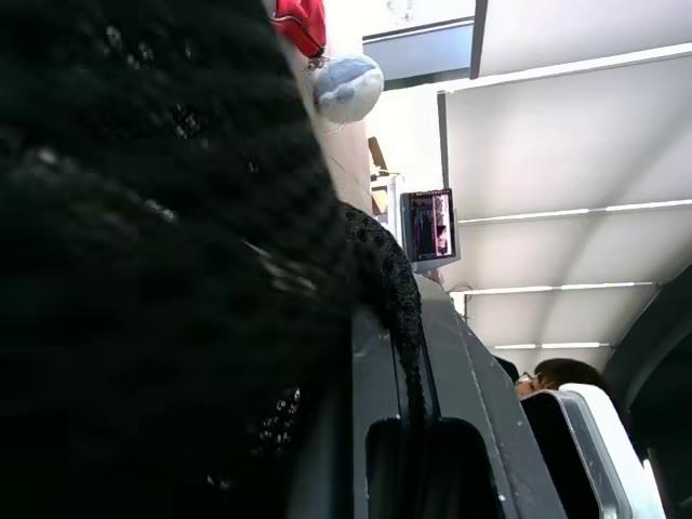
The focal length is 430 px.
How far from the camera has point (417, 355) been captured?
68 millimetres

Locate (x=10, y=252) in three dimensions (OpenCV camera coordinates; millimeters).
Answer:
(-37, -1, 46)

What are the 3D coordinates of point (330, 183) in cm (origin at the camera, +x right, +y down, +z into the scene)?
(-0.3, -1.4, 7.5)

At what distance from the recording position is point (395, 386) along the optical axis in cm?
6.4

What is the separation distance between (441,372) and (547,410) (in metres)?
0.080

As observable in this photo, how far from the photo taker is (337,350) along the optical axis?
0.070 metres

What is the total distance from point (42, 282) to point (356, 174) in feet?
2.137

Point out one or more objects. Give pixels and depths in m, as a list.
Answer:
- pouch (163, 238): 0.059 m

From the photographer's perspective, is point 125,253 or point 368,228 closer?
point 125,253

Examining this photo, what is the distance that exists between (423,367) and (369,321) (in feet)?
0.040

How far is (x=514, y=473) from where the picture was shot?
0.181 ft

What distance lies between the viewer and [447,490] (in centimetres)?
6.2

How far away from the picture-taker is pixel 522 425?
0.203 ft

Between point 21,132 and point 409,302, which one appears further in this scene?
point 409,302

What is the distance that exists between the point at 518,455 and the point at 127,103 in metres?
0.070

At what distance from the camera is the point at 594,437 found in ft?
0.377

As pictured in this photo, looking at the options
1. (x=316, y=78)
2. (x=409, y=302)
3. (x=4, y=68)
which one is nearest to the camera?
(x=4, y=68)

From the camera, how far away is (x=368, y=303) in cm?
7.7
